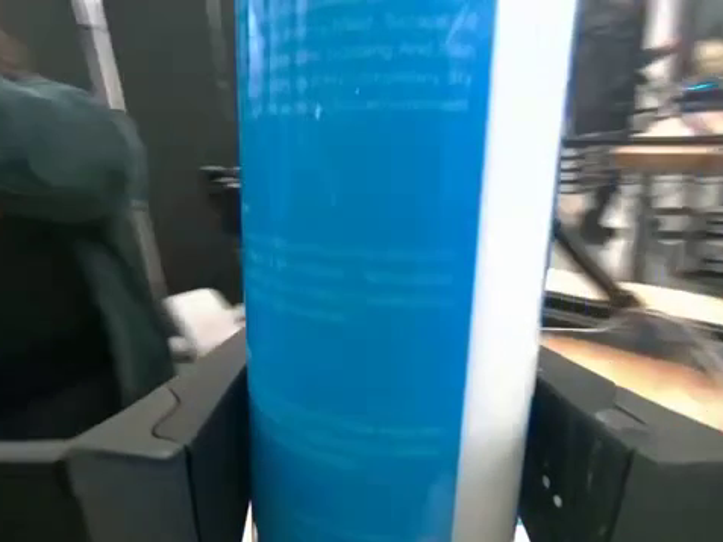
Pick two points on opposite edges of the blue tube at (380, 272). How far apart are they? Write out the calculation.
Real size ~ 4.4 cm
Endpoints: (244, 272), (544, 272)
Size in pixels = 544 - 244 = 300 px
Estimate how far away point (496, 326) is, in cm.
6.7
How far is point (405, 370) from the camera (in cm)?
6.7
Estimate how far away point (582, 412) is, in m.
0.067
